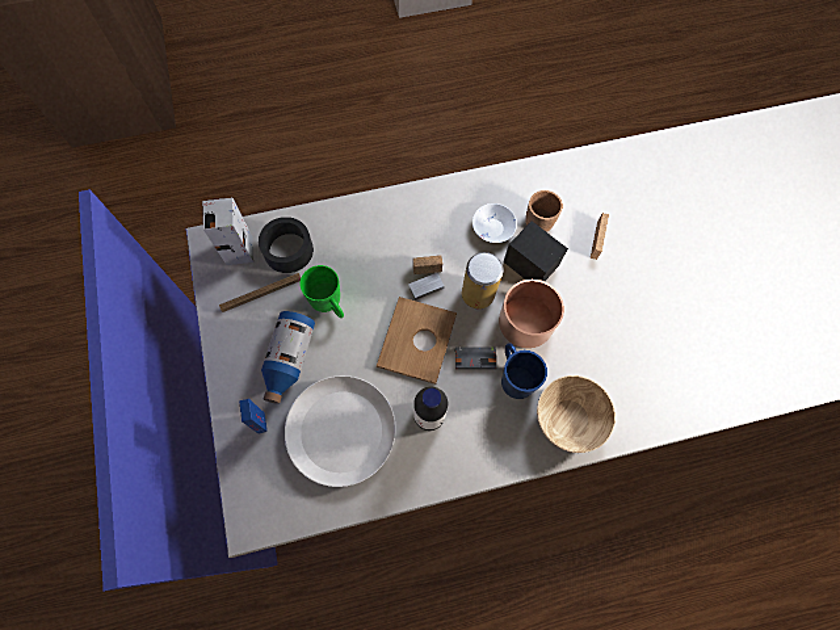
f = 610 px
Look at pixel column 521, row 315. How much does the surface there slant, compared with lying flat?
approx. 0 degrees

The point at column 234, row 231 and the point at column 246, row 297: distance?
approx. 0.141 m

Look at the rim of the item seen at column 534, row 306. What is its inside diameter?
approx. 0.102 m

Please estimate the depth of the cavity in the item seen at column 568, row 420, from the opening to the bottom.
approx. 0.051 m

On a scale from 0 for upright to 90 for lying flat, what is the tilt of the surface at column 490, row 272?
approx. 89 degrees

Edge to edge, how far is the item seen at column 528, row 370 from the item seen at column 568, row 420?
approx. 0.009 m

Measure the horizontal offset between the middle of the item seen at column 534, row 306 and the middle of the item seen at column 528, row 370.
approx. 0.123 m

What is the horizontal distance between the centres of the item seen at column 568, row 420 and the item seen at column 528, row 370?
approx. 0.113 m

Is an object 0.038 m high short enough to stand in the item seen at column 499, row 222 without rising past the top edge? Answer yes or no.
no

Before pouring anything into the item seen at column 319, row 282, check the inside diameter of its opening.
approx. 0.068 m

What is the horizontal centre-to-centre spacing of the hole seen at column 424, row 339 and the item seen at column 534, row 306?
approx. 0.202 m

